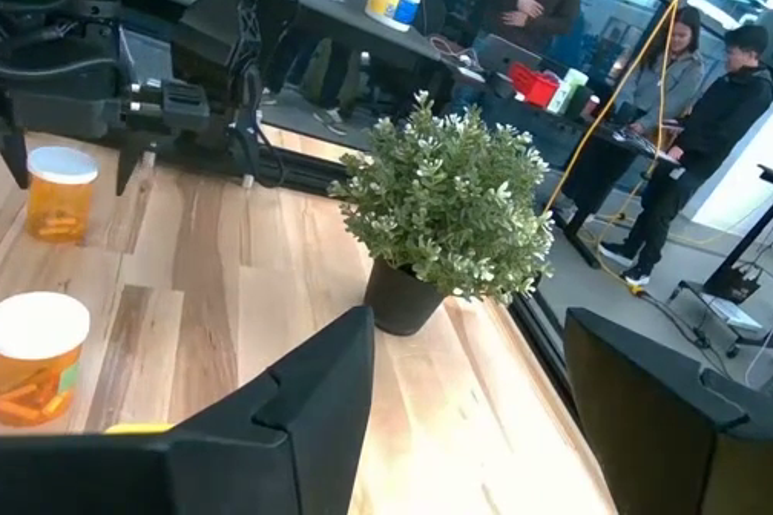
[request] If you widened the canvas to add room next to the orange pill bottle near (37, 324) on the side away from the green potted plant, which edge would you extend, left or right?
[reply] Left
[request] The orange pill bottle near (37, 324) lands on which side, left or right, if the image is flipped top-to-bottom?
[reply] Left
